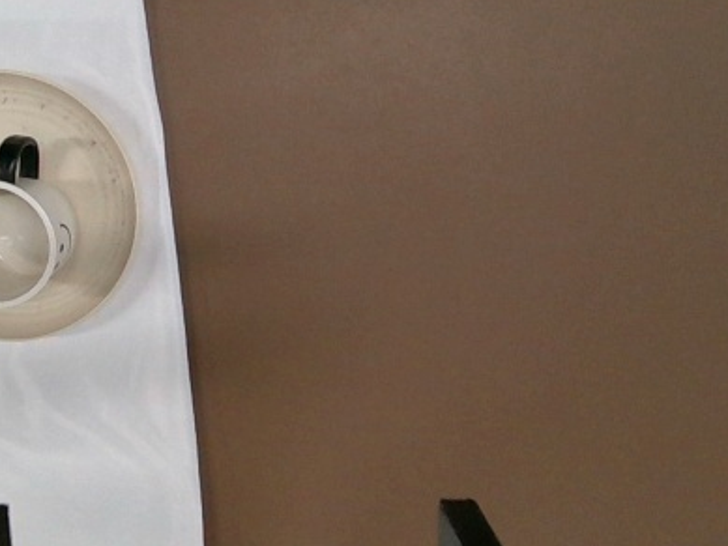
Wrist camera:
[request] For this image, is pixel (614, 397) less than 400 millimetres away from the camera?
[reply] No.
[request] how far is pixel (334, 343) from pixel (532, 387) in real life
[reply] 185 millimetres.
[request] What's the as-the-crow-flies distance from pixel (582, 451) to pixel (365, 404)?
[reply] 206 millimetres.
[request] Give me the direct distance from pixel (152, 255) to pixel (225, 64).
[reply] 174 millimetres.
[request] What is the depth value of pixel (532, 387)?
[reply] 681 millimetres.
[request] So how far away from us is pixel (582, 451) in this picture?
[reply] 699 millimetres.
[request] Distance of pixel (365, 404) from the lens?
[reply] 667 millimetres.
